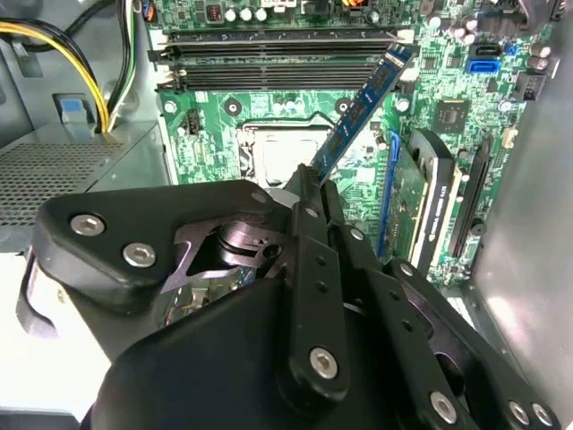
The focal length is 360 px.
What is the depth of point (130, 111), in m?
0.257
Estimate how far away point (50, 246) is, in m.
0.068
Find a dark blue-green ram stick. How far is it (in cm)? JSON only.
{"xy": [398, 57], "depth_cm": 14.3}
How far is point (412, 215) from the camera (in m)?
0.206
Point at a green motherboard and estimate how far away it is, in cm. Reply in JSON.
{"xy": [242, 121], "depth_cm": 24.7}
